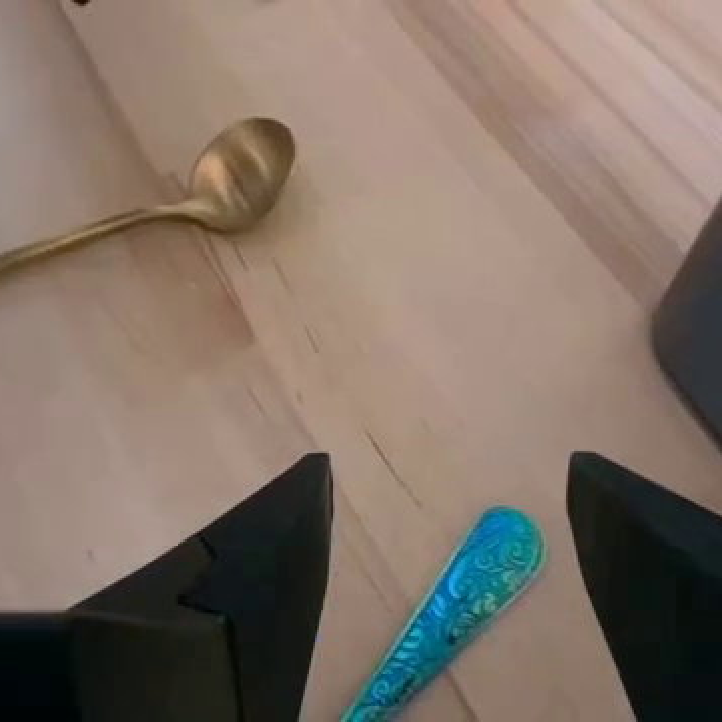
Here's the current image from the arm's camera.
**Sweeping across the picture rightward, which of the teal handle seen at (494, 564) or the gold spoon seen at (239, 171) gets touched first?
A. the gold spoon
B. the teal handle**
A.

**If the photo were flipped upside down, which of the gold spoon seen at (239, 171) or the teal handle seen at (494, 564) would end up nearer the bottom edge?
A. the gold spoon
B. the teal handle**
A.

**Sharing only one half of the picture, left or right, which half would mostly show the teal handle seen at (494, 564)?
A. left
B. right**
B.

